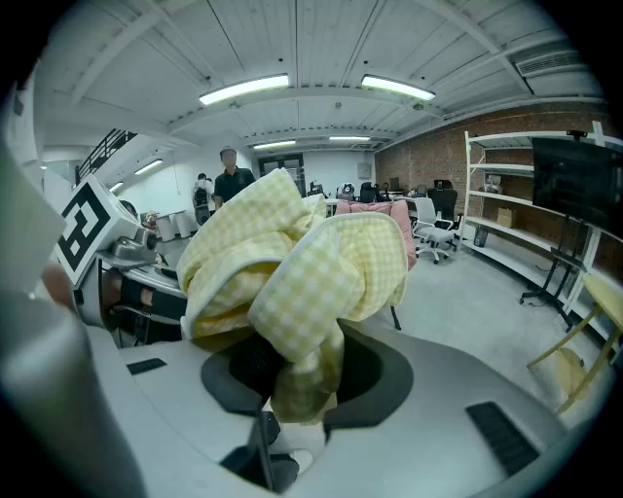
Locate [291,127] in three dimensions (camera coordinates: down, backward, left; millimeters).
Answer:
(-3336, -3442, 559)

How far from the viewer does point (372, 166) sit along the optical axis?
495.5 centimetres

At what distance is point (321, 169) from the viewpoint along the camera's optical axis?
491.6 cm

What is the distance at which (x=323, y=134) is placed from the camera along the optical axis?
3706mm

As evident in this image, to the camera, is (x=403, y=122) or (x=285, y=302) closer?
(x=285, y=302)

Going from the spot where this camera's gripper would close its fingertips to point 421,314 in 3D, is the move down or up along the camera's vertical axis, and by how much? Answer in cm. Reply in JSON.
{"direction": "down", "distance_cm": 52.6}

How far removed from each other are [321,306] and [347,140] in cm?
562.9

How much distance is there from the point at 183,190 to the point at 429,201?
5.59 meters

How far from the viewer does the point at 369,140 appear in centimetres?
427.4

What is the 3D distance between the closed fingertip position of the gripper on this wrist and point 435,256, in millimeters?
2367

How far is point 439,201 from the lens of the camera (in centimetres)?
186.9

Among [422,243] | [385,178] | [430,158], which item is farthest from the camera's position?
[385,178]

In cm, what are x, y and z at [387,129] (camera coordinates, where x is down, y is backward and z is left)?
(-360.3, -351.4, -234.5)

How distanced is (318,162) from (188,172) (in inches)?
162.81

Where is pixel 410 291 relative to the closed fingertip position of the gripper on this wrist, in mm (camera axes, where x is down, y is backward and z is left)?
(404, -1207, -1021)

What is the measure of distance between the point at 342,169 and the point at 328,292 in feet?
18.92

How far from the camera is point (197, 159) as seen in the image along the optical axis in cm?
295.9

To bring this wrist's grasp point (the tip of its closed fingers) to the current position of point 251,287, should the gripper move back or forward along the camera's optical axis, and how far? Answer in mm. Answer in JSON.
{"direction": "back", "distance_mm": 25}

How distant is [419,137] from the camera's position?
2.89 meters

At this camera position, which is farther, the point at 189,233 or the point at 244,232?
the point at 189,233

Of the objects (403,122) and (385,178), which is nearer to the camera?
(403,122)

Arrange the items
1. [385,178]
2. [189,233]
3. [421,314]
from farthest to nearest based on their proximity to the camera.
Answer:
[385,178]
[189,233]
[421,314]

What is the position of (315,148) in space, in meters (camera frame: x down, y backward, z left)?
(-3.495, -4.641, -0.154)

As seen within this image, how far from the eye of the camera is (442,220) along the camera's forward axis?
6.103 ft

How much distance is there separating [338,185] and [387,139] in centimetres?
240.3

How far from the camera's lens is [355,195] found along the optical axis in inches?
199.92

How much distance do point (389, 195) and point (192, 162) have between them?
5.60 m
